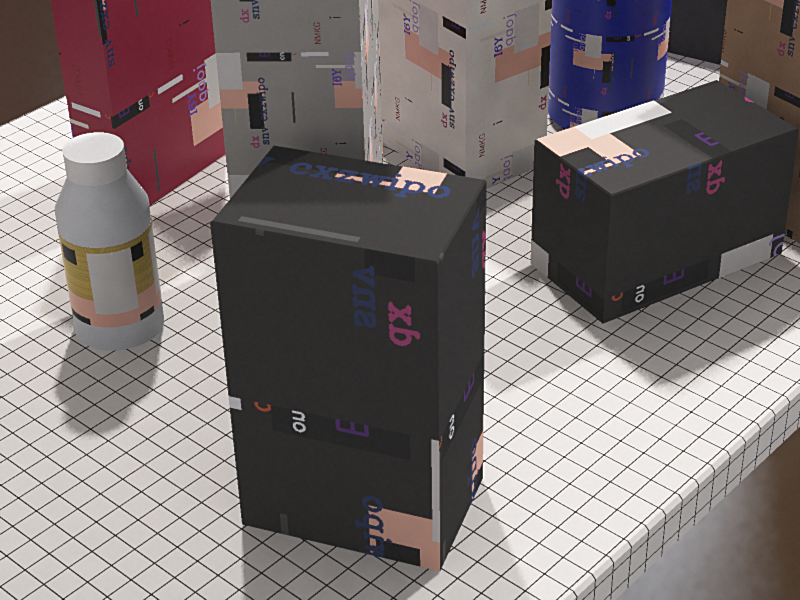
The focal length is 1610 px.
> quick q: the bottle @ (107, 246) under 40cm from the cam? (yes/no)
No.
> How far into the scene is the box @ (355, 350), counting from the camera?
~64.5cm.
> How far into the scene is the spot at pixel (149, 191), counting from the camera?
~94.5cm.
> the spot at pixel (52, 233) further than 210cm from cam
(yes/no)
No.
> For this photo, is the spot at pixel (276, 589) or the spot at pixel (743, 170) closer to the camera?
The spot at pixel (276, 589).
> Compute the depth of the spot at pixel (148, 98) in camera coordinates.
~91.8cm.
> Can you estimate how far the box @ (355, 350) is from the bottle @ (107, 246)?
~20.6cm.
